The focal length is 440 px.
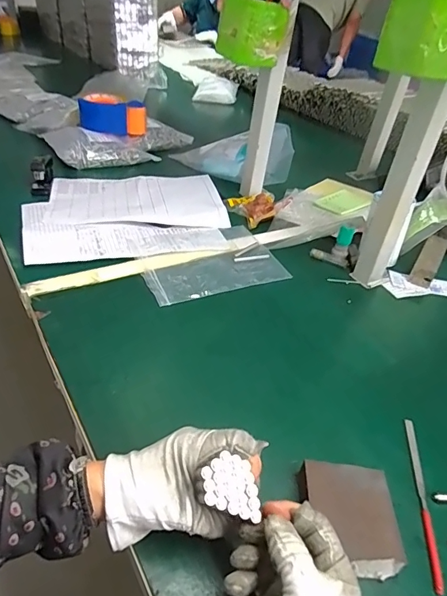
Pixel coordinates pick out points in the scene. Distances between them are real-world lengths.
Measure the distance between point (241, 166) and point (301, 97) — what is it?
2.403 feet

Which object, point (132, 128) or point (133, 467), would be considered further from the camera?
point (132, 128)

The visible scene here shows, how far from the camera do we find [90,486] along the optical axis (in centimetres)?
30.7

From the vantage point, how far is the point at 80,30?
184.9 cm

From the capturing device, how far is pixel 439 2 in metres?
0.401

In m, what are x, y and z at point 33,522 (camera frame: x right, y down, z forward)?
(-0.129, 0.152, 0.295)

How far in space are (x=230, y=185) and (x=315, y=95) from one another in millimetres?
678

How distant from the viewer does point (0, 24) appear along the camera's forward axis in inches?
82.83

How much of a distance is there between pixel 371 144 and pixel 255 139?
1.111 feet

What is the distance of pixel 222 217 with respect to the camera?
758 millimetres

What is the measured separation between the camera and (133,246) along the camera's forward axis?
643mm

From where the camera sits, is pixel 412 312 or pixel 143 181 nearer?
pixel 412 312

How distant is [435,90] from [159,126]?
2.212ft

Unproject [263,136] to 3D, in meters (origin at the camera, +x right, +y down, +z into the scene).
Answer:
(0.070, -0.285, 0.780)

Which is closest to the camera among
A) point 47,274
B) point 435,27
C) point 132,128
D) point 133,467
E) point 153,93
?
point 133,467

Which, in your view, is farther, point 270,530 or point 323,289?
point 323,289

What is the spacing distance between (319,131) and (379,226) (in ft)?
2.885

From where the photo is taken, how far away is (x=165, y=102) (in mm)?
1596

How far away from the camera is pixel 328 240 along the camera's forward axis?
71.8cm

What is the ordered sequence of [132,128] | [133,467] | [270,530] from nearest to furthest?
[270,530], [133,467], [132,128]

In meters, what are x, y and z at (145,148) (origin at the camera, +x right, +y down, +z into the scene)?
(-0.173, -0.332, 0.977)

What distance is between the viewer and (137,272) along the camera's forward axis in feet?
1.998

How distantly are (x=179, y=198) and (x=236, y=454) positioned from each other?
0.574 m
